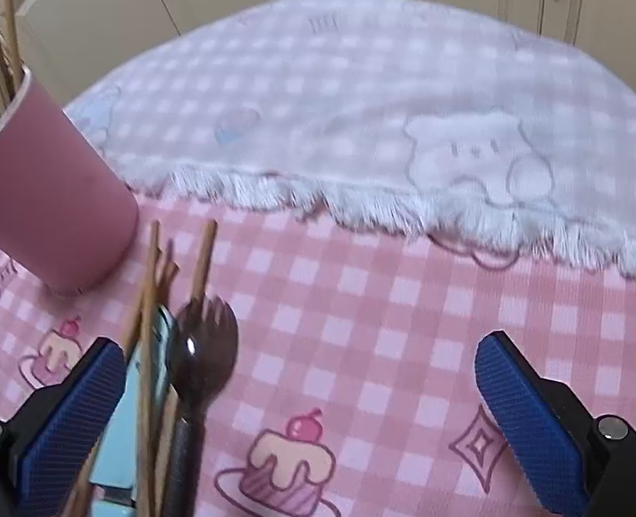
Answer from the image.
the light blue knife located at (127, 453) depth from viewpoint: 17.8 centimeters.
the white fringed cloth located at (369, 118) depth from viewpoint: 24.1 centimeters.
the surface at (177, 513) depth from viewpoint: 16.1 centimeters.
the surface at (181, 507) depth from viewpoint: 16.3 centimeters.
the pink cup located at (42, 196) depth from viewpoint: 17.9 centimeters.
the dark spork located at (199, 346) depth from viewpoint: 19.7 centimeters.
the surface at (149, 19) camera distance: 99.0 centimeters.
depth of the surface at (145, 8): 95.6 centimeters.
